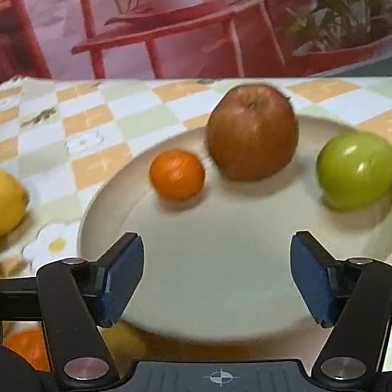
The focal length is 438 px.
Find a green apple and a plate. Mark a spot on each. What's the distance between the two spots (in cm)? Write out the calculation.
Green apple: at (356, 169), depth ≈ 23.1 cm
Plate: at (236, 291), depth ≈ 22.0 cm
Offset across the image ≈ 9.2 cm
Depth offset = 23.1 − 22.0 = 1.1 cm
Distance = √(offset across the image² + depth offset²) = √(9.2² + 1.1²) = 9.3 cm
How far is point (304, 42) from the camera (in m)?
1.06
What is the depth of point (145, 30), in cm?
92.3
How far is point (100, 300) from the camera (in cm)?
9.7
